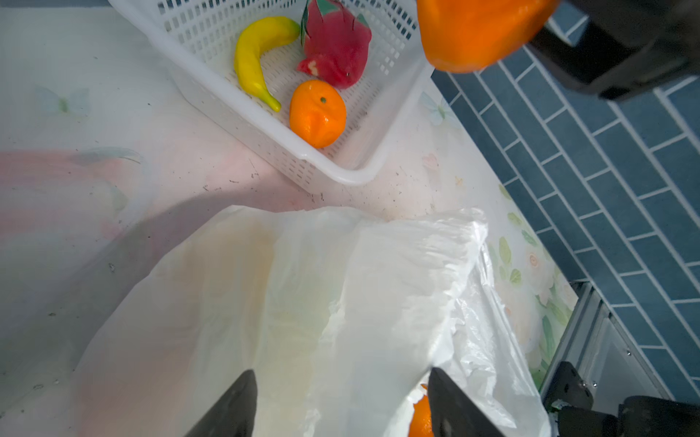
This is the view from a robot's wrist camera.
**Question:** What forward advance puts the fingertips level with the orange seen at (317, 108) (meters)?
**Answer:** 0.252

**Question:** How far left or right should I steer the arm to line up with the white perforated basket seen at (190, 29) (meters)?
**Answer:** left by 0.161

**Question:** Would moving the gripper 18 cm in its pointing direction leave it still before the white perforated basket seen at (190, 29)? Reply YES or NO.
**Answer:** YES

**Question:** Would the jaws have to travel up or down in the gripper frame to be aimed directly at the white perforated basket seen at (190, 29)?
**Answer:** up

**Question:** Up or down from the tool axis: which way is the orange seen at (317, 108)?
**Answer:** up

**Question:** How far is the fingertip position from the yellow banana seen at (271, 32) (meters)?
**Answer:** 0.383

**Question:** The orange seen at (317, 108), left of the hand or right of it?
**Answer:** left

